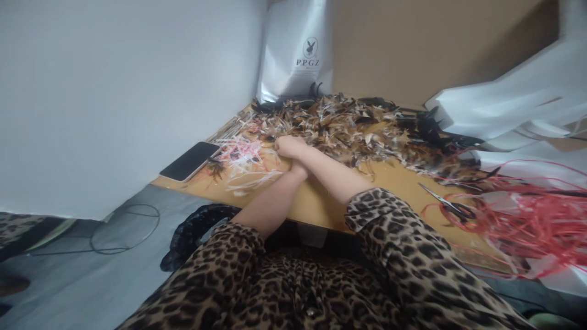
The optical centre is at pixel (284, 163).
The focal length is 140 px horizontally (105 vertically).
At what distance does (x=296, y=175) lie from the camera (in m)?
0.337

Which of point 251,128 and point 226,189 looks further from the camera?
point 251,128

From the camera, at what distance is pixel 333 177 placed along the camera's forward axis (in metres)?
0.269

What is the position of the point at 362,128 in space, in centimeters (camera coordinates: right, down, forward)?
(22.9, -13.6, 42.3)

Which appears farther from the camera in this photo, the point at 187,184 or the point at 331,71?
the point at 331,71

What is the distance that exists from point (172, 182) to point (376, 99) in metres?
0.860

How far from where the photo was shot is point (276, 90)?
0.547 m

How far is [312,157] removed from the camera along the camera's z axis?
305mm

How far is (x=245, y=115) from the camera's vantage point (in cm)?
57.0

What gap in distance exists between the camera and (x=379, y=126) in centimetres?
40.4

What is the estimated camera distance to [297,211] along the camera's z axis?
345 millimetres

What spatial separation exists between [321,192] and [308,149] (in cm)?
15.4

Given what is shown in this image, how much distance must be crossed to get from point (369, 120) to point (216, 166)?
469 millimetres

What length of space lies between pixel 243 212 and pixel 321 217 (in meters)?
0.176

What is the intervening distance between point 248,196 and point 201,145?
25.7 cm

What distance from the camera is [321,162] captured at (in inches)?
11.57

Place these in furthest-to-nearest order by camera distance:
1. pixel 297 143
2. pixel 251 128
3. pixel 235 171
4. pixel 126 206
1. pixel 126 206
2. pixel 251 128
3. pixel 235 171
4. pixel 297 143

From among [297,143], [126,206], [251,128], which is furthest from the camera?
[126,206]

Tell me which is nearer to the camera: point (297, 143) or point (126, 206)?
point (297, 143)

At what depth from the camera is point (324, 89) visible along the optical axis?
0.578 metres

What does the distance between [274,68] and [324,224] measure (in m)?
0.648

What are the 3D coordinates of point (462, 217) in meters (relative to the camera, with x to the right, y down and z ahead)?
(0.425, 0.170, 0.346)

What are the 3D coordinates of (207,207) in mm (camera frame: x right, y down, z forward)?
(-375, 283, 706)
